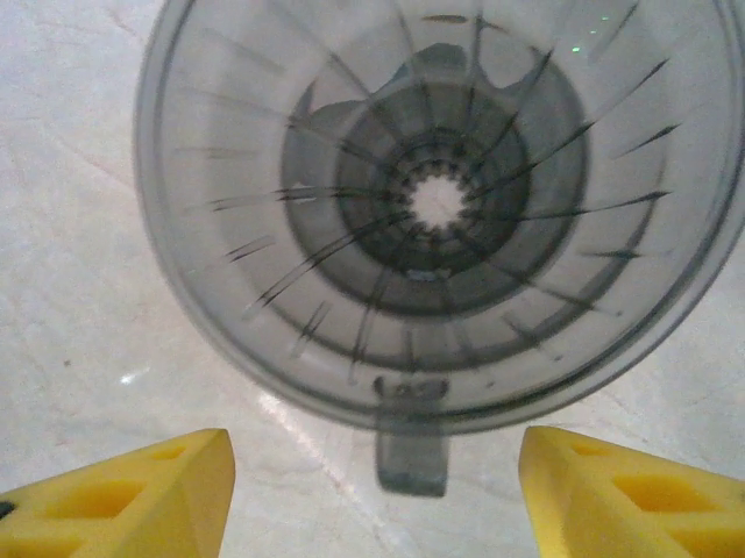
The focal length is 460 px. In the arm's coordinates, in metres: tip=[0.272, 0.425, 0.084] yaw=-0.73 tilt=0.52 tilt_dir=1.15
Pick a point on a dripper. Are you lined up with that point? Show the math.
Dripper: pixel (433, 205)
Going straight down, the gripper lands at: (407, 387)
Offset right in the picture ≈ 0.011 m
Offset up in the picture ≈ 0.063 m
Picture right, in the arm's axes = (cos(yaw), sin(yaw)) = (cos(-0.73), sin(-0.73)) = (0.745, -0.667)
Picture up, in the arm's axes = (-sin(yaw), cos(yaw)) = (0.667, 0.745)
Move = offset right · picture right + offset up · picture up = 0.011 · (0.745, -0.667) + 0.063 · (0.667, 0.745) = (0.050, 0.040) m
Target = tip + move = (0.272, 0.425) + (0.050, 0.040) = (0.322, 0.465) m
Length of the move = √(0.050² + 0.040²) = 0.064 m
Lined up (within 0.02 m)? 0.064 ≥ 0.02, so no
